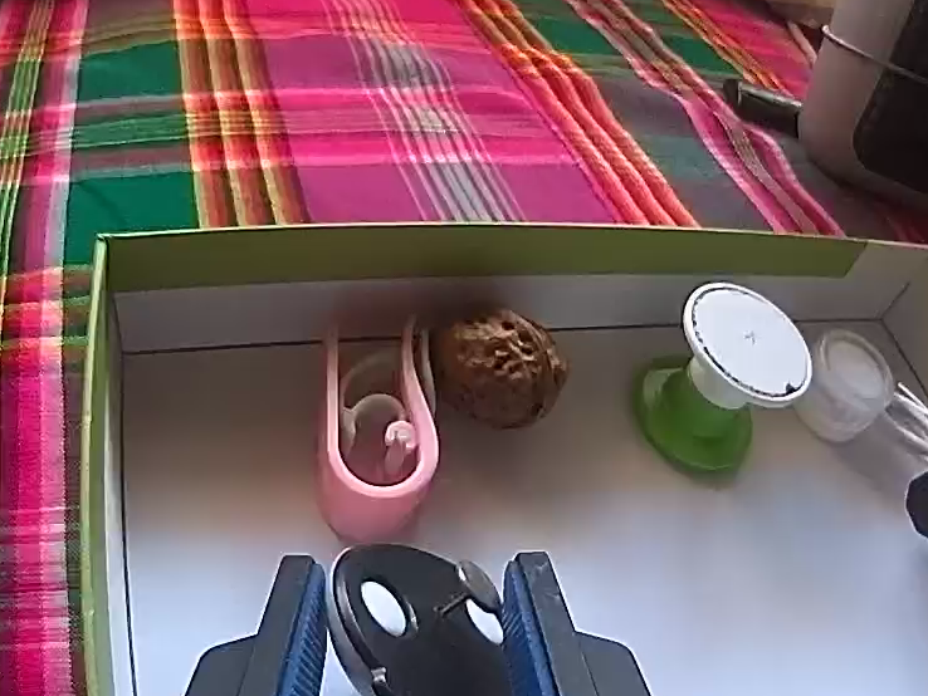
1. How much jaw opening does the walnut require?
2.9 centimetres
